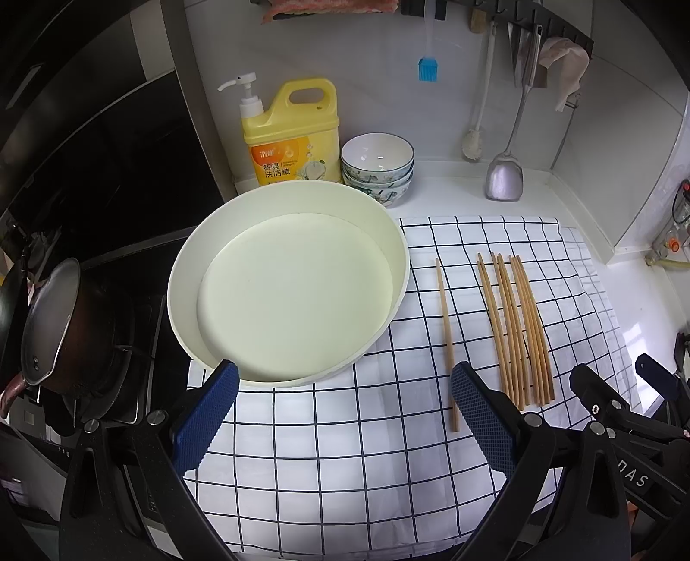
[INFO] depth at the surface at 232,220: 36.2 cm.
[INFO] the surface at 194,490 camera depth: 20.5 cm.
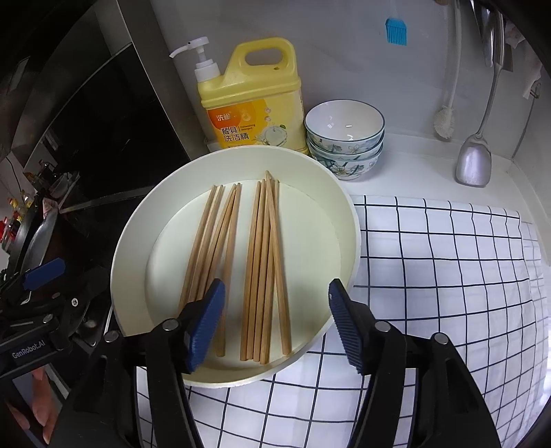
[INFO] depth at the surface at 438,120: 25.9 cm.
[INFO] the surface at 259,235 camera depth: 25.5 cm.
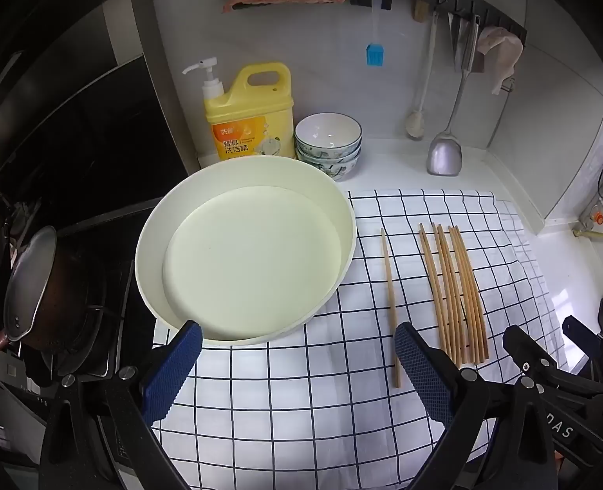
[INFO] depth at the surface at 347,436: 20.4 cm.
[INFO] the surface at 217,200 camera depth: 38.6 cm.
